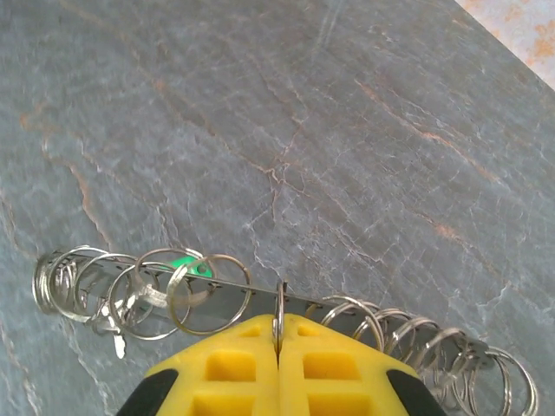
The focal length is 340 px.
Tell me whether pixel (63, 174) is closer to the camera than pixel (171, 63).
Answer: yes
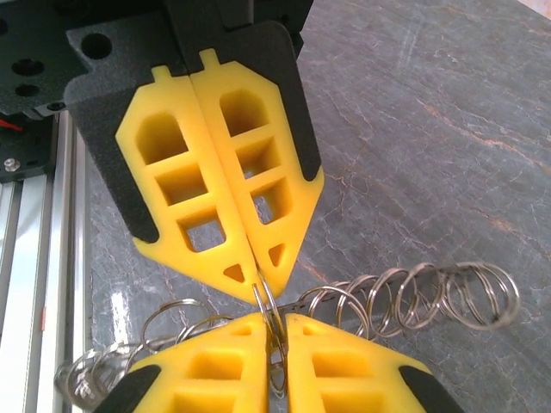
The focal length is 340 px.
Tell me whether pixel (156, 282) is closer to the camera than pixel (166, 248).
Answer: no
